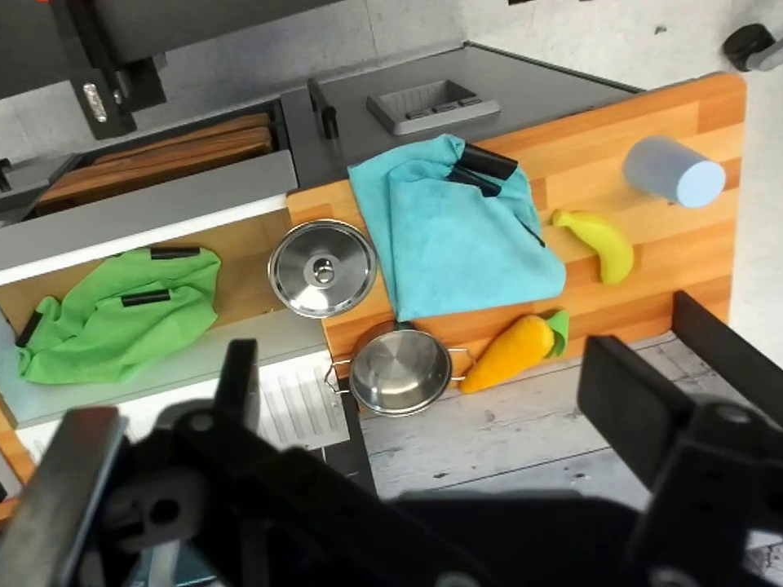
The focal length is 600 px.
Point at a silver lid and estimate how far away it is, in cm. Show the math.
Location: (323, 258)
Endpoints: (286, 305), (359, 232)
Size in the image = √((359 - 286)² + (305 - 232)²) = 103 px
Real size ≈ 9.7 cm
Depth = focal length · real size / size in the image = 600 · 9.7 / 103 = 56.5 cm
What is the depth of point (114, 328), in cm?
62.6
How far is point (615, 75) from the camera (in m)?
1.035
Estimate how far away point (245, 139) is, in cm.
77.4
